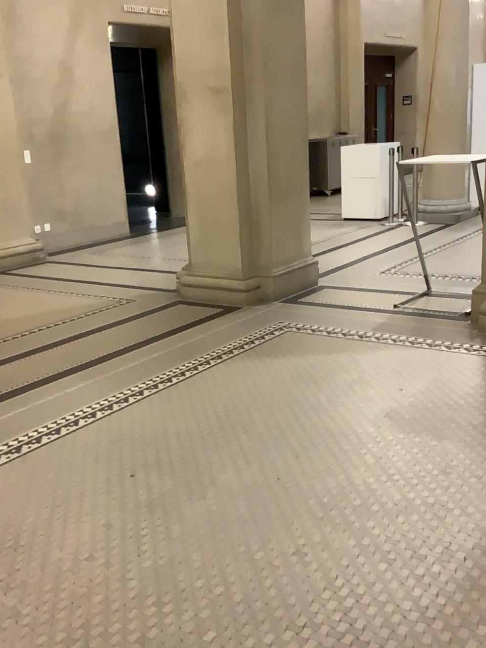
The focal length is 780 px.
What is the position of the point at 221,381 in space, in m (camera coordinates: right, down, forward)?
(-0.12, 0.34, 4.48)

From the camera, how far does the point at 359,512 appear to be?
295cm

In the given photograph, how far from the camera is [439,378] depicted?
14.3 feet

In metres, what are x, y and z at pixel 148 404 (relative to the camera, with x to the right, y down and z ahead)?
(-0.51, 0.44, 4.23)

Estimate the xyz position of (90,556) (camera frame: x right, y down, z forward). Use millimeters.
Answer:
(-546, 835, 2757)

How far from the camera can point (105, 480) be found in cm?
336

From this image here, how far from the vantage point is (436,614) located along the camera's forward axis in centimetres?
233

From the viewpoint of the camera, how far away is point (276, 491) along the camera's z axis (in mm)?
3165

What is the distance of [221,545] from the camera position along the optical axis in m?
2.78

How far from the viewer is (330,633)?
2.28 m

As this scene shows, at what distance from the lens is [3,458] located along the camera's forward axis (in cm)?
363

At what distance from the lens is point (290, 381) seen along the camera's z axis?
4411mm

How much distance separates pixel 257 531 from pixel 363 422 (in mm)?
1117
